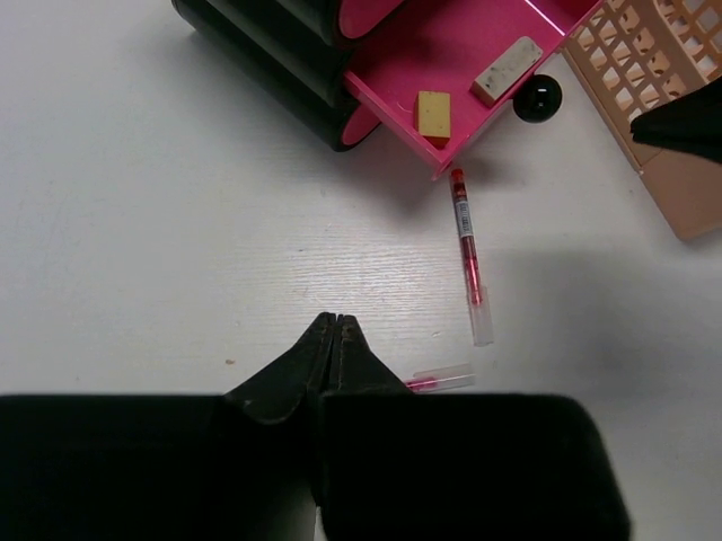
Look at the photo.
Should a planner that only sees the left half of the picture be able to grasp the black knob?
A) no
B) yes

A)

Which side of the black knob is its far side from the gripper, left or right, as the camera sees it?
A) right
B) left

A)

